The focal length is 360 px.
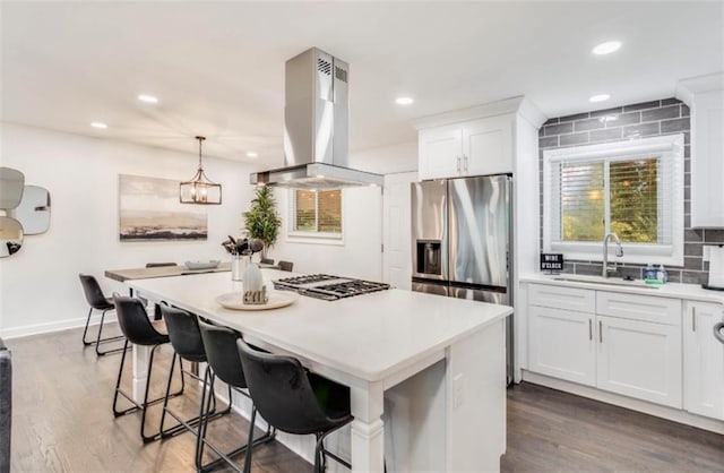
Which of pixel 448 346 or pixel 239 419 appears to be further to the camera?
pixel 239 419

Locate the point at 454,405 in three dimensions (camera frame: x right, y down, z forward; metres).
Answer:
(0.40, 0.73, 1.57)

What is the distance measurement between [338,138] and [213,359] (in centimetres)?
161

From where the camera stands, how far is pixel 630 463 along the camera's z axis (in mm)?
2119

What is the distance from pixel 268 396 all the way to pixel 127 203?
4.95 m

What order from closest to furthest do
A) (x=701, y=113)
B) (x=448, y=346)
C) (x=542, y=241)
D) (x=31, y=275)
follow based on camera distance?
(x=448, y=346) < (x=701, y=113) < (x=542, y=241) < (x=31, y=275)

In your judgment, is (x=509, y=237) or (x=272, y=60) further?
(x=509, y=237)

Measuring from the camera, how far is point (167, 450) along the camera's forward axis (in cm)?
222

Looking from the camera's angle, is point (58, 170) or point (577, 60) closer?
point (577, 60)

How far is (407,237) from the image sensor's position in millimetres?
4883

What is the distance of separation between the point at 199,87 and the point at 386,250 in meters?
3.05

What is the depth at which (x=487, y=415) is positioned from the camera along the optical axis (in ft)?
6.02

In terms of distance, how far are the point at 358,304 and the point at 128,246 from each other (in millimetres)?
4549

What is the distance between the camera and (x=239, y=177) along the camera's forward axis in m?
6.56

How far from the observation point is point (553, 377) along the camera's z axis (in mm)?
3109

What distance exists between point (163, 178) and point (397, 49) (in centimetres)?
453

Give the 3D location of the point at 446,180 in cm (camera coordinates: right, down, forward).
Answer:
(81, -54, 347)

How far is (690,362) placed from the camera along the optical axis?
2.51m

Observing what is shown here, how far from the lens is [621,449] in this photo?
7.39 feet

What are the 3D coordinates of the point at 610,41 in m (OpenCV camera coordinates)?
(1.53, -1.20, 2.23)

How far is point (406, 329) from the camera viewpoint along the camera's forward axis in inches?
62.8

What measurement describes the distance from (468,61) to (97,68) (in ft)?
8.92

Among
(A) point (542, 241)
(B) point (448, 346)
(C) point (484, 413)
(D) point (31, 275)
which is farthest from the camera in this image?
(D) point (31, 275)
